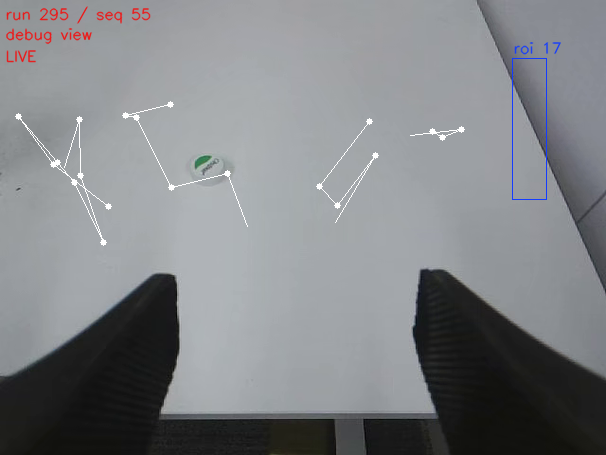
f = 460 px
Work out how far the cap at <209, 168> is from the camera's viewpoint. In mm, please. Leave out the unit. 426
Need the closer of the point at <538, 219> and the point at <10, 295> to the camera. point at <10, 295>
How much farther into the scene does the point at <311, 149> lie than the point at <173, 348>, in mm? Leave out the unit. 351
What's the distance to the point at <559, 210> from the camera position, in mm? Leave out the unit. 445
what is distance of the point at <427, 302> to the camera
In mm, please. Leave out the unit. 111
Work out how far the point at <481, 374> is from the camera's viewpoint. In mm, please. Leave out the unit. 85
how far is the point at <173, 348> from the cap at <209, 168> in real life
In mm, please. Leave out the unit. 324
